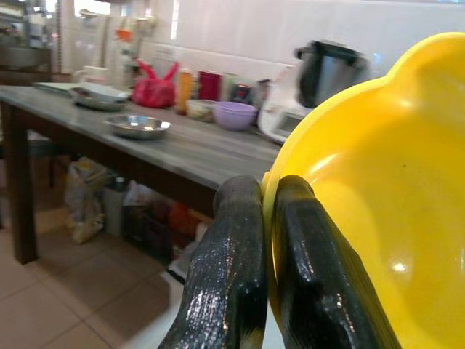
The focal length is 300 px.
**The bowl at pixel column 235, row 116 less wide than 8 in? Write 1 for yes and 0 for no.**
1

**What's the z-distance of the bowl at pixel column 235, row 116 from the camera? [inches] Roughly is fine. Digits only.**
37

